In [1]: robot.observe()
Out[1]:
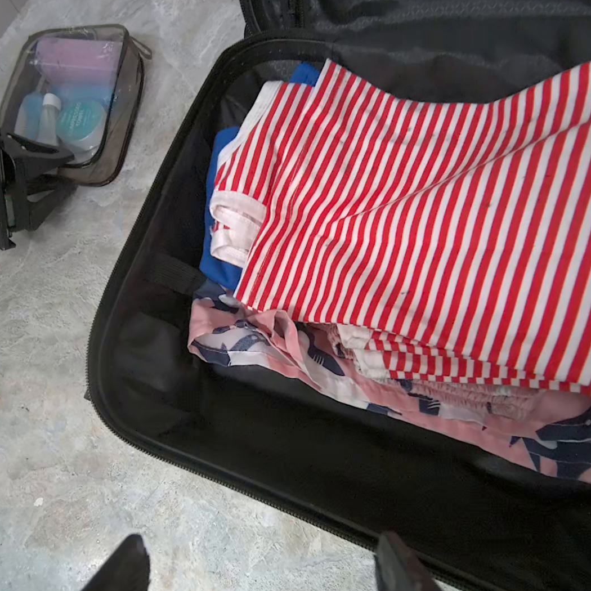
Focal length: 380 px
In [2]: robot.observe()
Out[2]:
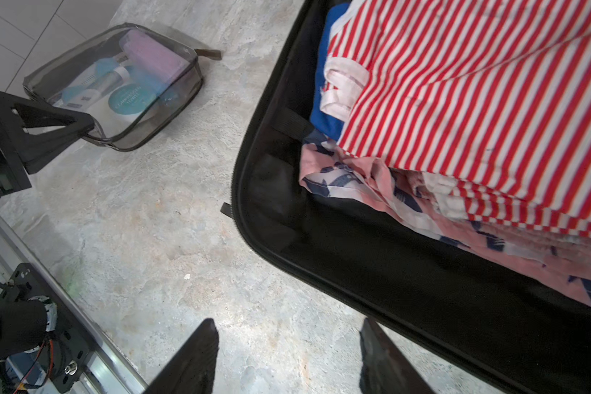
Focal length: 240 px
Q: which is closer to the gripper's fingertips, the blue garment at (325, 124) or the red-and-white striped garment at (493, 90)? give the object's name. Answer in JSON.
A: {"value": "blue garment"}
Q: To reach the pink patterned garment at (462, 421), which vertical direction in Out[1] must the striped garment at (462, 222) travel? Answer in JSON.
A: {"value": "down"}
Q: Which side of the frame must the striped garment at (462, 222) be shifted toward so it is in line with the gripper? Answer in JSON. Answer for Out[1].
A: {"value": "left"}
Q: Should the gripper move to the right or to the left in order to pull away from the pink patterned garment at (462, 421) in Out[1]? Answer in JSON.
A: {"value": "left"}
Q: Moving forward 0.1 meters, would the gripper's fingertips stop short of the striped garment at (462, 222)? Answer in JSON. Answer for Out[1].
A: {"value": true}
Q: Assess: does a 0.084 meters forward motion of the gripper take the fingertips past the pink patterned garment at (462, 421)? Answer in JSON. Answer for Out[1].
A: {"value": false}
